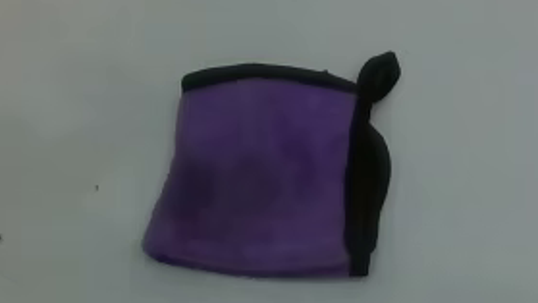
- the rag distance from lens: 588 mm.
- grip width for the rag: 110 mm.
